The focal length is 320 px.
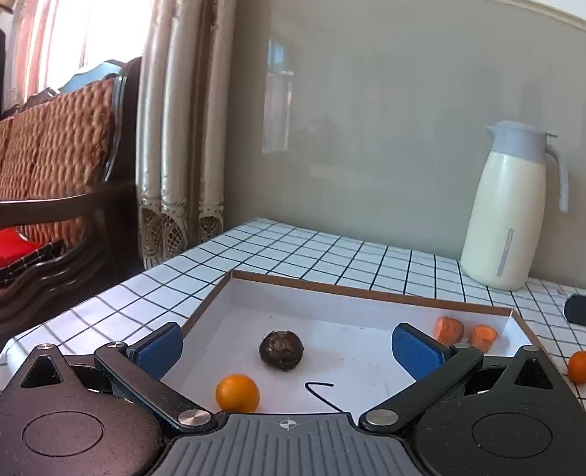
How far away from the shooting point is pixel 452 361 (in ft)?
0.27

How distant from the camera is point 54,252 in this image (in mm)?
658

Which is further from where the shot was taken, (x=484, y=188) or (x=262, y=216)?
(x=262, y=216)

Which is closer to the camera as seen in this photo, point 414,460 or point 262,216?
point 414,460

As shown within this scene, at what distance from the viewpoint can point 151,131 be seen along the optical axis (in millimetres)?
606

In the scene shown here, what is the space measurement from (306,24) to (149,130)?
1.336 ft

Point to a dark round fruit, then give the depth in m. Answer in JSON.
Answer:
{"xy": [281, 350], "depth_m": 0.262}

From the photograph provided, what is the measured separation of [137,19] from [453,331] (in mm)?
1284

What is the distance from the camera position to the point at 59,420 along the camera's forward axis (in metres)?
0.05

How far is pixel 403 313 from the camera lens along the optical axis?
322 mm

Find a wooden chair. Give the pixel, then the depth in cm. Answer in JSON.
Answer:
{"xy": [33, 193], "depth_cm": 82.1}

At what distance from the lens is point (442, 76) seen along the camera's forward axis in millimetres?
509

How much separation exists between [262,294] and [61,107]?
97.1 cm

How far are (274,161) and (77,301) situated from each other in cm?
55.5

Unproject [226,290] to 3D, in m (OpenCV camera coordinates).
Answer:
(-0.071, 0.056, 0.330)

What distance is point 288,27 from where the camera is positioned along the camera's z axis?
23.48 inches

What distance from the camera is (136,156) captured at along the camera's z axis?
65.4 cm

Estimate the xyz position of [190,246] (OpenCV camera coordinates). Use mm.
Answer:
(-230, 17, 695)

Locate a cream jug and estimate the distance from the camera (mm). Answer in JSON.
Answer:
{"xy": [511, 210], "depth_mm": 414}

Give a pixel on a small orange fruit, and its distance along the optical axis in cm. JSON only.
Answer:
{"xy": [238, 392], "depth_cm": 20.0}

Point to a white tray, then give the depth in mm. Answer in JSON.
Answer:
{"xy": [374, 293], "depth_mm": 326}

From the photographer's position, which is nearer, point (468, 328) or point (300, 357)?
point (300, 357)
